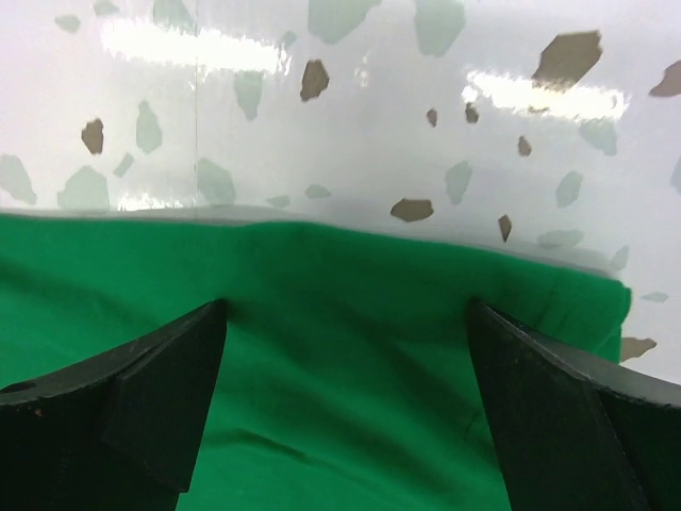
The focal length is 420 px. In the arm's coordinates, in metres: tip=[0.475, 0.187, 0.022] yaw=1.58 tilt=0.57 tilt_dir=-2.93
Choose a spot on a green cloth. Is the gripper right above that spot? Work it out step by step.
Green cloth: at (346, 409)
Spot straight below the gripper: (347, 305)
Error right in the image ≈ -0.001 m
Error up in the image ≈ -0.047 m
Image right, in the arm's axes = (cos(yaw), sin(yaw)) = (cos(1.58), sin(1.58)) = (-0.009, 1.000)
Image up, in the arm's axes = (-sin(yaw), cos(yaw)) = (-1.000, -0.009)
Move = error right · image right + error up · image up = -0.001 · (-0.009, 1.000) + (-0.047) · (-1.000, -0.009) = (0.047, -0.001) m
New position = tip + move = (0.475, 0.187) + (0.047, -0.001) = (0.522, 0.186) m
Length of the move = √(0.047² + (-0.001)²) = 0.047 m
Lined up (within 0.02 m)? 0.047 ≥ 0.02, so no
